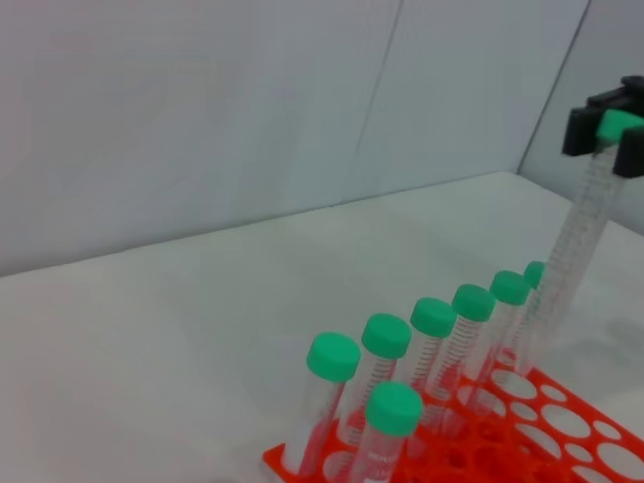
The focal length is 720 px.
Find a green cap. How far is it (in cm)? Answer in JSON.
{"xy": [394, 407], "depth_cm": 26.5}
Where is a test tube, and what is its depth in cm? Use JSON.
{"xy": [334, 354], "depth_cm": 28.4}
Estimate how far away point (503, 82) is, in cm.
86.2
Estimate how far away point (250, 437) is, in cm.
40.0
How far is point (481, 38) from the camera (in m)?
0.775
